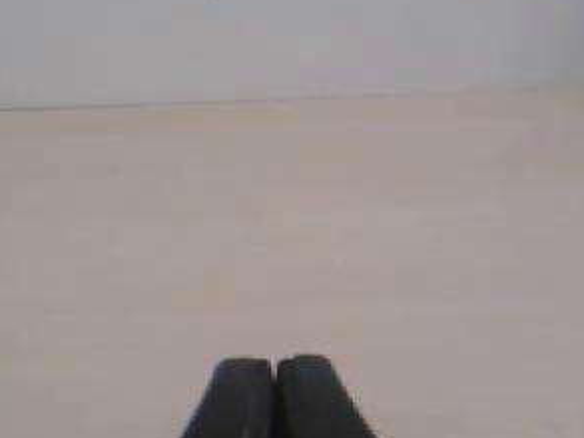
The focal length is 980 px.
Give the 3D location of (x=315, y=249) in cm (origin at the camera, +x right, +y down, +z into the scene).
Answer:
(1.3, 1.7, 54.2)

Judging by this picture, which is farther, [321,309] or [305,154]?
[305,154]

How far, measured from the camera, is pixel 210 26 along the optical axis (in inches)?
26.11

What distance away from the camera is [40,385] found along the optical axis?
43.4cm

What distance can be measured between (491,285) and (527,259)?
36 millimetres

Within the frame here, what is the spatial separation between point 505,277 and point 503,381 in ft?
0.280

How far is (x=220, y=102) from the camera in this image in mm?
701

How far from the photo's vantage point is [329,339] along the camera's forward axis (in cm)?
47.3

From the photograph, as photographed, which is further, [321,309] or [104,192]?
[104,192]

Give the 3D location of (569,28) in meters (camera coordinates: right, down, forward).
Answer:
(0.202, -0.139, 0.717)

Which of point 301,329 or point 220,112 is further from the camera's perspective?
point 220,112

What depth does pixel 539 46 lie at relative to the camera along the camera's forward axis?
2.366ft

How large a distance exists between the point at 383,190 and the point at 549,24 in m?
0.208

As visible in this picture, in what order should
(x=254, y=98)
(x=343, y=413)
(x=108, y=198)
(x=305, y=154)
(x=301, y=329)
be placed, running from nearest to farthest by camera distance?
(x=343, y=413) → (x=301, y=329) → (x=108, y=198) → (x=305, y=154) → (x=254, y=98)

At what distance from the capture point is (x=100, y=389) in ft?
1.423

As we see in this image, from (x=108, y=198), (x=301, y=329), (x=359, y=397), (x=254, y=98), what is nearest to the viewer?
(x=359, y=397)

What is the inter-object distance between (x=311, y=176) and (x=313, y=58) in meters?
0.117

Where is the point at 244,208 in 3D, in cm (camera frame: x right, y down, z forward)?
(-2.8, -0.6, 57.7)

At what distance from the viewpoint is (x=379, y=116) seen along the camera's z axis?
701 mm

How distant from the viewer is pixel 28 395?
16.88 inches

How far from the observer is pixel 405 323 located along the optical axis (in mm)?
487

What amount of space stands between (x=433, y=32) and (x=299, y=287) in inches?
10.63

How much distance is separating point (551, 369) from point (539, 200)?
166 mm
